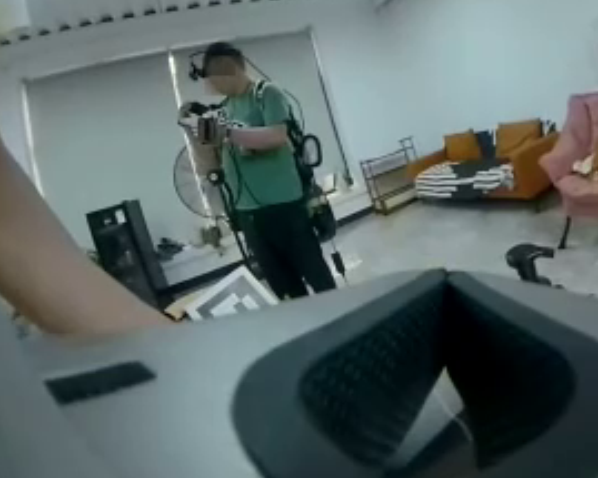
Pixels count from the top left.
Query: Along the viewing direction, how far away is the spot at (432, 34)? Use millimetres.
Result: 3108 millimetres
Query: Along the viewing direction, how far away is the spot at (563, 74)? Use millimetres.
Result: 1889 millimetres
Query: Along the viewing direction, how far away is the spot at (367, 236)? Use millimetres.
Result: 3653 millimetres
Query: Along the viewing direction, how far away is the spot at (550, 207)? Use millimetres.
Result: 2189 millimetres
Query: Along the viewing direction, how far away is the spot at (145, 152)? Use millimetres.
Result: 3918 millimetres
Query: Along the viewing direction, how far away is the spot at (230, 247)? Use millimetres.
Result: 4043 millimetres
